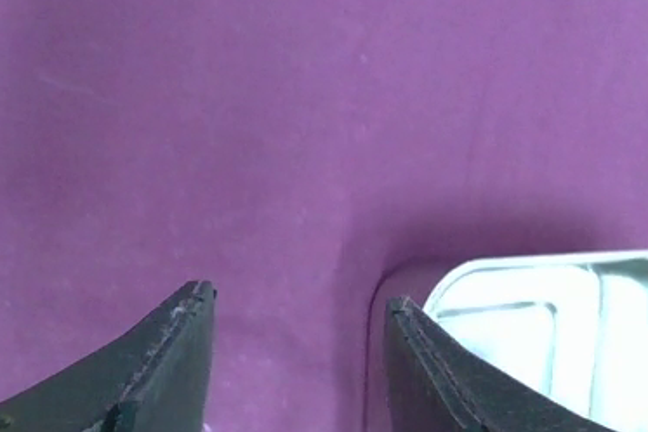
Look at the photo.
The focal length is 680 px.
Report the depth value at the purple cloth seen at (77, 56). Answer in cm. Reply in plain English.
The camera is separated from the purple cloth seen at (77, 56) by 23.2 cm.
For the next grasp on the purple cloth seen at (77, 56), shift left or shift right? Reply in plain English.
Aligning the TCP with the purple cloth seen at (77, 56) requires a shift to the left.
